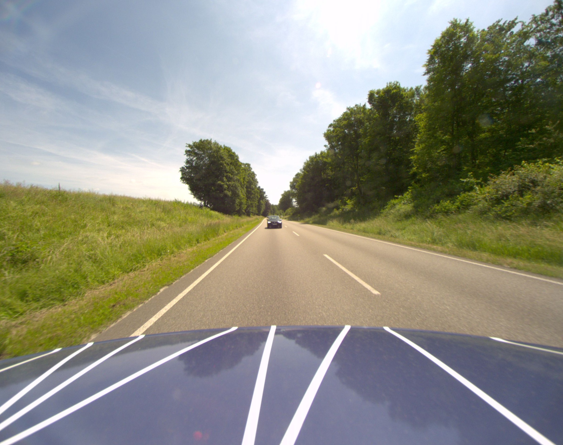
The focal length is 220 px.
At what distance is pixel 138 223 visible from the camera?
14067mm

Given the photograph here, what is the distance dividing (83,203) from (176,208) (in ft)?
37.8

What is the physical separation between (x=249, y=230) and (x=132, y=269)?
54.7 ft

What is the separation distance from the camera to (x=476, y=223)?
38.6ft

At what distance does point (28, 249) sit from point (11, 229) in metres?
2.47

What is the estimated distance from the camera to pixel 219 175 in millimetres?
41311

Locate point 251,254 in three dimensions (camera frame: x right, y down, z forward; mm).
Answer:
(-1334, 1368, 9455)

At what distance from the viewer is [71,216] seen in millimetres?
10275

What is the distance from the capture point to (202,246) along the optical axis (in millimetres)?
12499

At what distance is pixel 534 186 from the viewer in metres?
11.5

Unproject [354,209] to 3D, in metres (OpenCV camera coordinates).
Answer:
(12.51, -2.22, 38.19)

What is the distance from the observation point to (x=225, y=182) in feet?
133

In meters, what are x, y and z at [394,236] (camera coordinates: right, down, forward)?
(7.37, 0.91, 14.64)

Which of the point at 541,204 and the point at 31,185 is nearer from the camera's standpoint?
the point at 541,204

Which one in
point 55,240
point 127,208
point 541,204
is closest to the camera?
point 55,240

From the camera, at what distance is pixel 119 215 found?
13.4 meters

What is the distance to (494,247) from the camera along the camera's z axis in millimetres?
8358

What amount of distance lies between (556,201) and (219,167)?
132 feet

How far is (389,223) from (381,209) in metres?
6.75

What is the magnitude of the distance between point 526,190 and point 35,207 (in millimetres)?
23770

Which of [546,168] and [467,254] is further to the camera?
[546,168]

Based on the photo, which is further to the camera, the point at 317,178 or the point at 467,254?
the point at 317,178

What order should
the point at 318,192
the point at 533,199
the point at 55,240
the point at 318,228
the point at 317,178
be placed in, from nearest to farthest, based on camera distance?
the point at 55,240 < the point at 533,199 < the point at 318,228 < the point at 318,192 < the point at 317,178
